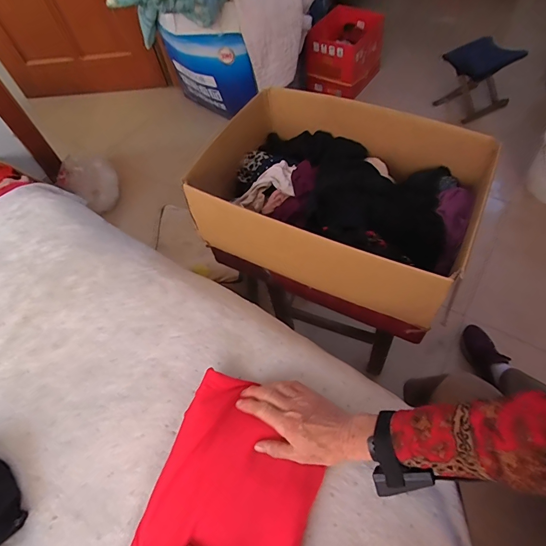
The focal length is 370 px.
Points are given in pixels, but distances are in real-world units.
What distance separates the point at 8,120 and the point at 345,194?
1.333m

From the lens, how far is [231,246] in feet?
2.265

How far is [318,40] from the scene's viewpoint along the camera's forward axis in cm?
163.5

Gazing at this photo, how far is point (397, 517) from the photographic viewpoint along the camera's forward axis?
1.411ft

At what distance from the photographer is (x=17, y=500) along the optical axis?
1.537 ft

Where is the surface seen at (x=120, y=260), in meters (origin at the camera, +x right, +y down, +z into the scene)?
(-0.261, -0.020, 0.660)

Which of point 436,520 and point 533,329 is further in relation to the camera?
point 533,329

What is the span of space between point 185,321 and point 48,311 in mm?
217

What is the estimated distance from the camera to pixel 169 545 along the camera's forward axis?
0.428m

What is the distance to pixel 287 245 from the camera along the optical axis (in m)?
0.595

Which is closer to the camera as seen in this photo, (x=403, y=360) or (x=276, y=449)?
(x=276, y=449)

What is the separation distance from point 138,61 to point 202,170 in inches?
61.31

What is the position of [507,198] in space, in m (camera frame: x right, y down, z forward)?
(0.940, -0.297, 1.409)

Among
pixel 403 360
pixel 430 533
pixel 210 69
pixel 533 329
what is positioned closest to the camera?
pixel 430 533

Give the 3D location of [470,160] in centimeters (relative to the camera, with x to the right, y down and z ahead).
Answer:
(36.0, -20.5, 64.7)

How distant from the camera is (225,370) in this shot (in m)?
0.545

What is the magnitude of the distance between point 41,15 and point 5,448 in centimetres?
190.8

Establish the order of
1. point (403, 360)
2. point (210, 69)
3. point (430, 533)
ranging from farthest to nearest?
point (210, 69)
point (403, 360)
point (430, 533)

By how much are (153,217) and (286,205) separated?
2.034 ft

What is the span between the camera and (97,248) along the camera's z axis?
692 millimetres

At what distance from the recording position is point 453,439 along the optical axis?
1.150 ft

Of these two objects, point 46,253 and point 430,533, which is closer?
point 430,533

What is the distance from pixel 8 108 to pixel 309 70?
1206mm
